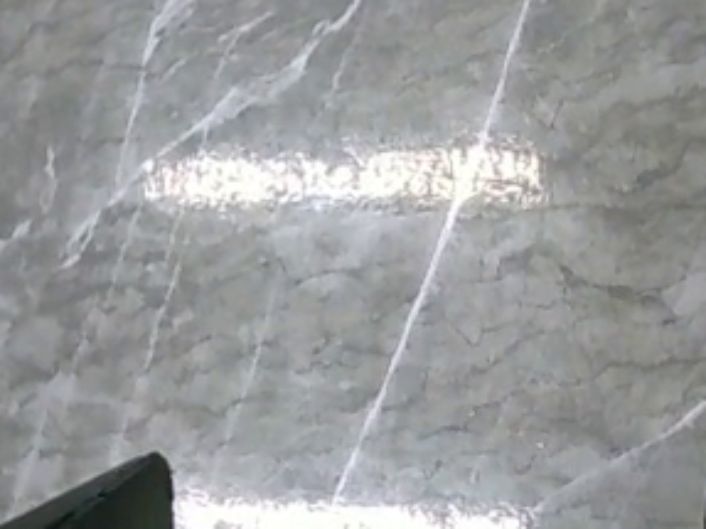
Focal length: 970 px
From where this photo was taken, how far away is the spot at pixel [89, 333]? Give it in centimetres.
31.5 centimetres
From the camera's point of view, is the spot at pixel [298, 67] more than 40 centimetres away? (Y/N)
N
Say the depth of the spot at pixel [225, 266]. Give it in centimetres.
29.6 centimetres
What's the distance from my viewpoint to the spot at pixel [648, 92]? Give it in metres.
0.249 metres
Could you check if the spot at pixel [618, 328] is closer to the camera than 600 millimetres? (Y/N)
Y
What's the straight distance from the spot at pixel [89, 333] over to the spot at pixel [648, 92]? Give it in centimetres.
18.4 centimetres
